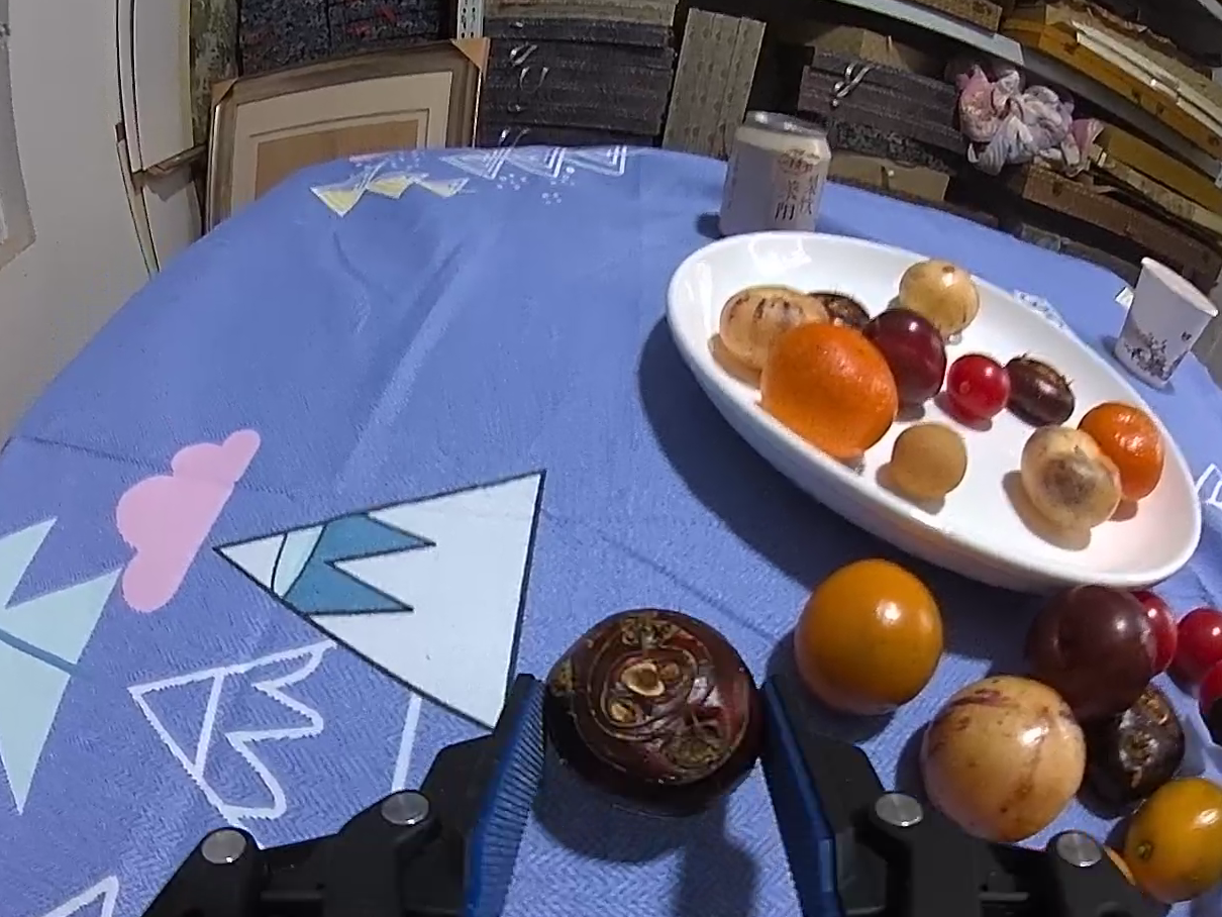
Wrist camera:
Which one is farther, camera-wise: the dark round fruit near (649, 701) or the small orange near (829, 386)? small orange
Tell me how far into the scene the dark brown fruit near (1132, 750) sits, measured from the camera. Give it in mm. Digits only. 131
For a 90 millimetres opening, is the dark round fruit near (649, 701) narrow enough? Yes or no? Yes.
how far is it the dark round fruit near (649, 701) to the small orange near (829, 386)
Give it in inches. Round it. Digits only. 5
